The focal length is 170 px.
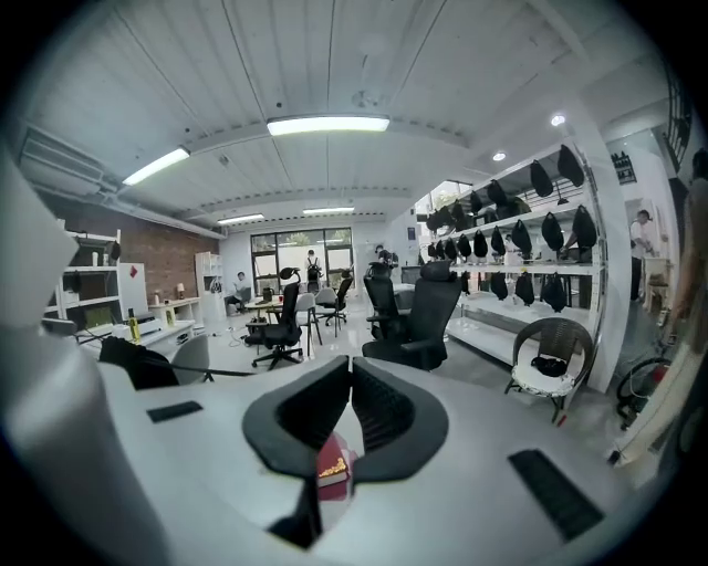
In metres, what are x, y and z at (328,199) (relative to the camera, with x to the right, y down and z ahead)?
(-0.547, -1.691, 3.474)

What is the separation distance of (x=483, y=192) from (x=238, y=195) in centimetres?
421.7

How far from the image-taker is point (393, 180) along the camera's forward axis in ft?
10.413

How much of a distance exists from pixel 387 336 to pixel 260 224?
14.288ft

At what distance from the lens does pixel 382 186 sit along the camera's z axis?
11.224ft

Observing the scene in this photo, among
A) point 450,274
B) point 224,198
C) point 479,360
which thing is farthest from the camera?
point 224,198

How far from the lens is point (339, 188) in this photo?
3.415m

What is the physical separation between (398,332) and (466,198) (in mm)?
1606

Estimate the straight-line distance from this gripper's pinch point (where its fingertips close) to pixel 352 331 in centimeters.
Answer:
293.5

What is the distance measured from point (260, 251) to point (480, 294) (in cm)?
488.0

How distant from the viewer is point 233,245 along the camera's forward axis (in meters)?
4.137

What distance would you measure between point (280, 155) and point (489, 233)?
2.914m

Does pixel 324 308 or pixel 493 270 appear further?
pixel 324 308

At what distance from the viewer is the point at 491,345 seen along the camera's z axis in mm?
1408

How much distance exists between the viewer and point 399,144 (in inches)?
80.01

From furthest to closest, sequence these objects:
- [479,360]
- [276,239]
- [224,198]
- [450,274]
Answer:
[276,239] → [224,198] → [479,360] → [450,274]

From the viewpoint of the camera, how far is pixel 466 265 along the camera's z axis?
170.5 cm

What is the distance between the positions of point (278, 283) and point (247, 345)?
221.1 centimetres

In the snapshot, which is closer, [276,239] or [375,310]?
[375,310]

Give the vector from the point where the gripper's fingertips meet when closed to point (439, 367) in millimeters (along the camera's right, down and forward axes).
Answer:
(931, 925, 1413)

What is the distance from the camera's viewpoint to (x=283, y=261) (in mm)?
4330

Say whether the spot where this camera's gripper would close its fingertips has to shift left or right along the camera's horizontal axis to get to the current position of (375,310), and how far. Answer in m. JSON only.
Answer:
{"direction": "right", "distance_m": 0.241}

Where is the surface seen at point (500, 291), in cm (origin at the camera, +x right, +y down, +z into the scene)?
(132.2, 13.9, 119.7)

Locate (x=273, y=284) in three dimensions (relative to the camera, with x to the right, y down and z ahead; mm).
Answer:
(-2163, 244, 4305)

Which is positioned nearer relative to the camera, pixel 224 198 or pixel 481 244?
pixel 481 244

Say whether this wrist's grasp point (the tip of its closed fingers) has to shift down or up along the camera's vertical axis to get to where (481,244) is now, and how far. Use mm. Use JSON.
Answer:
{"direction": "up", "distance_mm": 359}

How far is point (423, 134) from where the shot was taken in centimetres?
161.7
